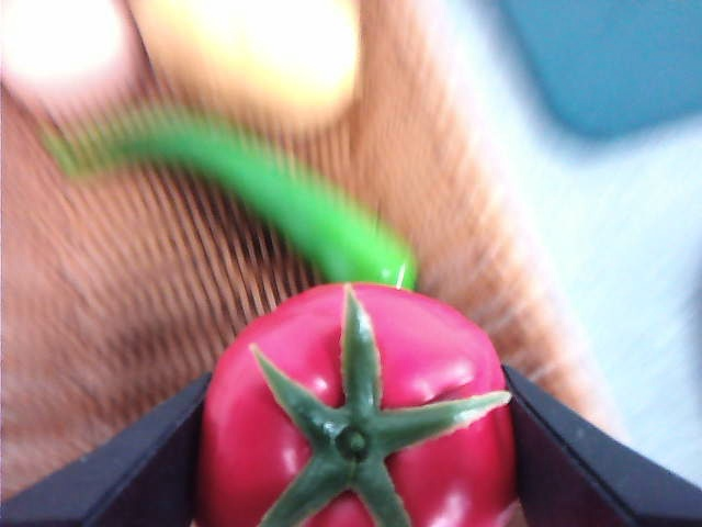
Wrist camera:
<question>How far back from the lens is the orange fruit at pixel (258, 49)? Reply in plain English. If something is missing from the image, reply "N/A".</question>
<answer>The depth is 19 cm.</answer>
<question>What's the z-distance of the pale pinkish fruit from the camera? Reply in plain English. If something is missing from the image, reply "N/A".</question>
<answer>It's 20 cm away.</answer>
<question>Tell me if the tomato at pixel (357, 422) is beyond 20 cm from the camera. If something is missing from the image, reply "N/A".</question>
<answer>Nope.</answer>
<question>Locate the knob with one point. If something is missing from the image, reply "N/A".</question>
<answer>N/A</answer>
